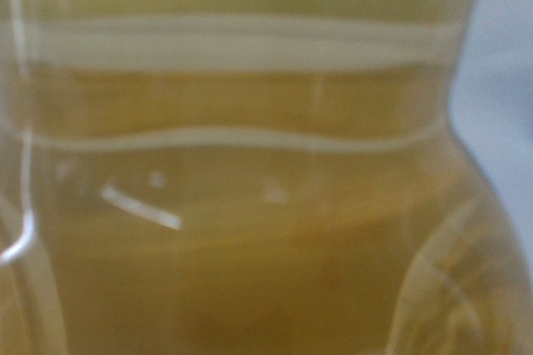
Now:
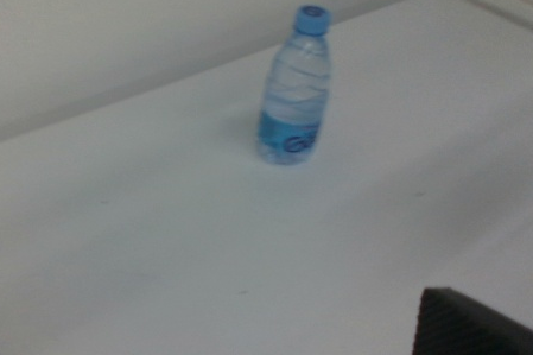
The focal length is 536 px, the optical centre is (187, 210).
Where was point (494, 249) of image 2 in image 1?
out of view
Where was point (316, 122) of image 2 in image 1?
out of view
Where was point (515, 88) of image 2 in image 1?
out of view
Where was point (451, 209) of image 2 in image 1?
out of view
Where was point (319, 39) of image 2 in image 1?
out of view
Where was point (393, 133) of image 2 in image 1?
out of view
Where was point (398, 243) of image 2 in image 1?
out of view
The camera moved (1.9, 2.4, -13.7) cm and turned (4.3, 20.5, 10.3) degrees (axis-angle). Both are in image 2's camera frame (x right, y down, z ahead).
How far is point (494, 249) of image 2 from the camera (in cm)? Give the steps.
Match in image 1: out of view, so can't triangulate
Depth ≈ 52.1 cm
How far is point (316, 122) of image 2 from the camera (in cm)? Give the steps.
Match in image 1: out of view, so can't triangulate
Depth ≈ 54.7 cm
